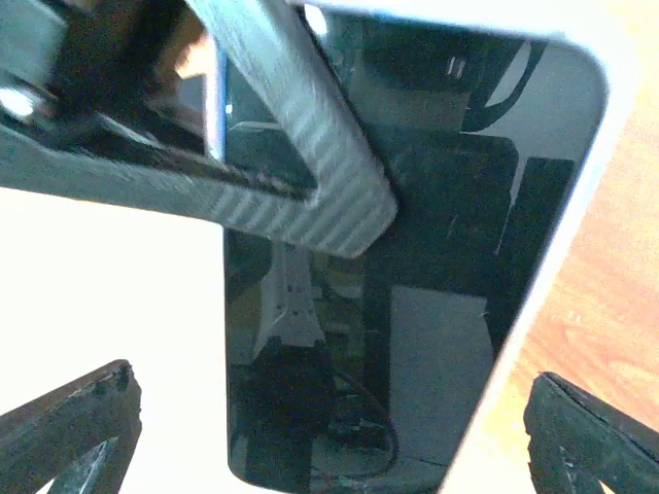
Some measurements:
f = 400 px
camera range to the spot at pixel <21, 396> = 26.9 cm
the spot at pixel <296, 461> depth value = 12.4 cm
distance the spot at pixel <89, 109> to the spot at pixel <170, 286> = 21.5 cm
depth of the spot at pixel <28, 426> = 6.5 cm
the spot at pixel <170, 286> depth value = 27.4 cm
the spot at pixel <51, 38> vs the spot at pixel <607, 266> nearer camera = The spot at pixel <51, 38>
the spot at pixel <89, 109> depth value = 7.5 cm
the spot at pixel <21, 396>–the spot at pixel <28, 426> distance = 26.8 cm
